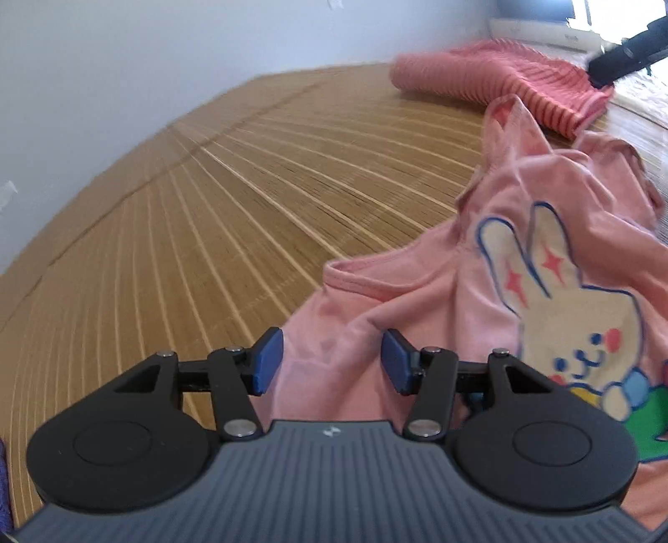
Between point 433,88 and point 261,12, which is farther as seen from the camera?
point 261,12

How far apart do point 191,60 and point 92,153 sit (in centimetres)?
63.8

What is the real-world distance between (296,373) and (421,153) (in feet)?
0.841

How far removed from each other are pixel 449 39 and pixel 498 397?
9.561 feet

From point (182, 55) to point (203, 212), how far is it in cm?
131.7

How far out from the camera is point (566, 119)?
0.225 meters

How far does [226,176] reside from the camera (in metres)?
0.420

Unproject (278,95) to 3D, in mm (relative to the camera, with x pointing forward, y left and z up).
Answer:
(766, 157, 476)

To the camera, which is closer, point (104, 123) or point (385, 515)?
point (385, 515)

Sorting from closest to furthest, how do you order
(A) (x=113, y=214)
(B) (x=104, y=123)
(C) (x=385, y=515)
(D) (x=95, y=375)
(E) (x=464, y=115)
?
(C) (x=385, y=515) → (D) (x=95, y=375) → (E) (x=464, y=115) → (A) (x=113, y=214) → (B) (x=104, y=123)

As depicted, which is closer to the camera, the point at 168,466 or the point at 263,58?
the point at 168,466

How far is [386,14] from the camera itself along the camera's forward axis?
63.91 inches

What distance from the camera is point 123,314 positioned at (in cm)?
26.6

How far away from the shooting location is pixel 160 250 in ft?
1.085

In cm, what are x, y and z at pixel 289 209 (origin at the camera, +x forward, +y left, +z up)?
(29.8, 4.4, 5.6)

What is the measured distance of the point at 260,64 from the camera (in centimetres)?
136.1

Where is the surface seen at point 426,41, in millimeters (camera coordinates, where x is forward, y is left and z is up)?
(1898, -711, 1753)

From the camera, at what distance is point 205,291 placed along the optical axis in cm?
25.1

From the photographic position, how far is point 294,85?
31.53 inches

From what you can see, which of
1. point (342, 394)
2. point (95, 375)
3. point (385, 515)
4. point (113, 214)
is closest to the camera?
point (385, 515)

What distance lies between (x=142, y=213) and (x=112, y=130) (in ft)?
3.506

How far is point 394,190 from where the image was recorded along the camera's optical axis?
26.9 centimetres

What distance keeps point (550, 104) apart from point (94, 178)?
5.294 ft
